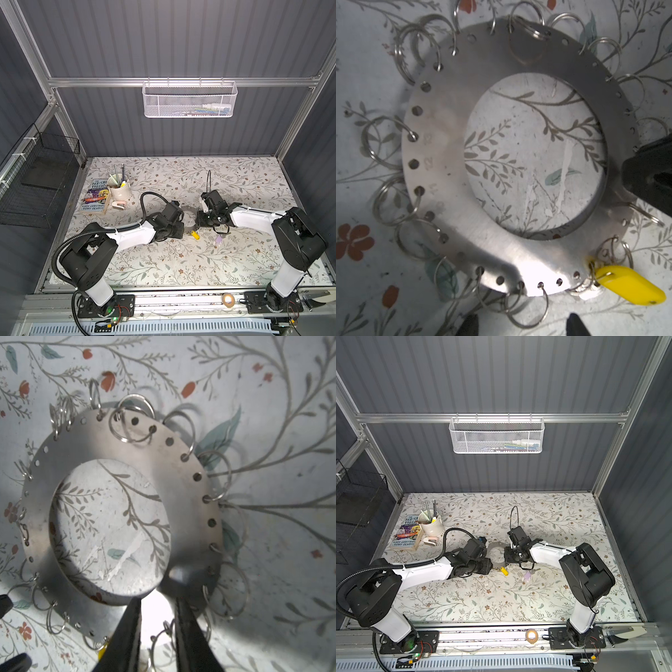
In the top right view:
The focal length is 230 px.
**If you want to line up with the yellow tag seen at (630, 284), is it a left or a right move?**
right

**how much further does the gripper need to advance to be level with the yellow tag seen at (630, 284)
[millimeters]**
about 31 millimeters

